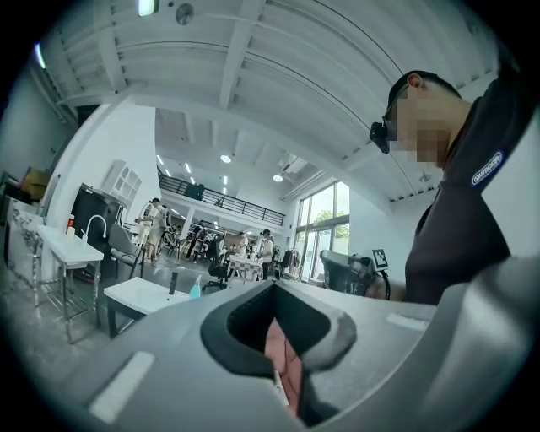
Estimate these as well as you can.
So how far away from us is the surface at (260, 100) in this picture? Depth: 119 centimeters.
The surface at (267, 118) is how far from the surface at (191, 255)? About 511 centimeters.
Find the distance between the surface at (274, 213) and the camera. About 766 centimeters from the camera.
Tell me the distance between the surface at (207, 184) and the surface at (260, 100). 691 centimeters or so.
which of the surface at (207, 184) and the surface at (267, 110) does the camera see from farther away The surface at (207, 184) is deeper.
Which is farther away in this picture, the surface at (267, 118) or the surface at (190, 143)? The surface at (190, 143) is the farther one.
